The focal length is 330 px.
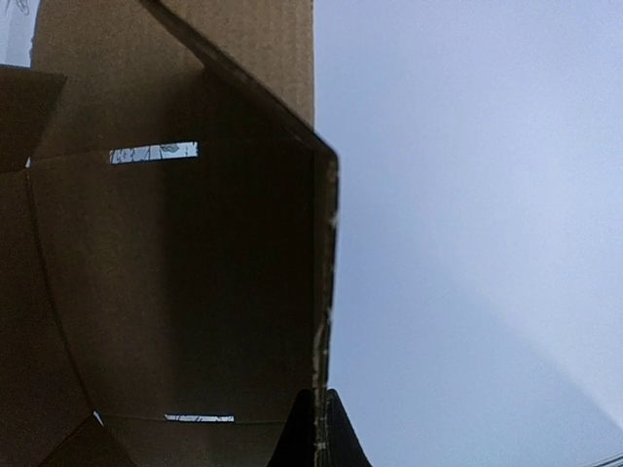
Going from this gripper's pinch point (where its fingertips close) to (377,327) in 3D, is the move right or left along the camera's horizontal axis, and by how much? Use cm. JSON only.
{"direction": "right", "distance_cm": 9.6}

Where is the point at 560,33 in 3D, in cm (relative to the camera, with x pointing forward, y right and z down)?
(40.2, 43.9, -35.2)

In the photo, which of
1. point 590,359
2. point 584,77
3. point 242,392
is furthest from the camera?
point 590,359

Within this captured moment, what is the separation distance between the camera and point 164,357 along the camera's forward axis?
120mm

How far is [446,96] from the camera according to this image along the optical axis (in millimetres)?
445

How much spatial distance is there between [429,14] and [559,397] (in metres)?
0.72

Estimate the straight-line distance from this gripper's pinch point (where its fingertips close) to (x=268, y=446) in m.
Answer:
0.06

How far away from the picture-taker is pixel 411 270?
474 millimetres

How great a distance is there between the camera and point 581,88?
40.7cm

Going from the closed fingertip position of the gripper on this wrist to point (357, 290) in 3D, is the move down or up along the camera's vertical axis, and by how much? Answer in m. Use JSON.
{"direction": "down", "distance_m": 0.034}

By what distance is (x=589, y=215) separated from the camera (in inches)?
16.80

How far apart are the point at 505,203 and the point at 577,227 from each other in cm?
15.2

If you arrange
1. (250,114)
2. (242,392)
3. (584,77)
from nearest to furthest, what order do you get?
(250,114)
(242,392)
(584,77)

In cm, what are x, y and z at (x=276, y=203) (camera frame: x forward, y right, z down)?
(10.4, -1.1, -0.9)

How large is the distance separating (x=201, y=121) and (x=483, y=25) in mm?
543

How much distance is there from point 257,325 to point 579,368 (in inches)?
25.79

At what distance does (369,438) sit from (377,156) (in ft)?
1.56

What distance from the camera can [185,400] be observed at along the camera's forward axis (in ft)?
0.41

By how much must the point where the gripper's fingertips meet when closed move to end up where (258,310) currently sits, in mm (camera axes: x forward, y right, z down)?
(21, -20, -25)

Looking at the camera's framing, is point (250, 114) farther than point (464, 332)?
No

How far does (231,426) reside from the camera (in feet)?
0.42

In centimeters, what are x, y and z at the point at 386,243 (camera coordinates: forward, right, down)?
(47.5, 10.7, 1.7)

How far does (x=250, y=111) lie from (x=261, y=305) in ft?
0.21

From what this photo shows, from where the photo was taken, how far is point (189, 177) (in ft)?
0.34

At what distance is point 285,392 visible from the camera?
4.78 inches

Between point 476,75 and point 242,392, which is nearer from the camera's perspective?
point 242,392

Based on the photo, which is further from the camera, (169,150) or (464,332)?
(464,332)
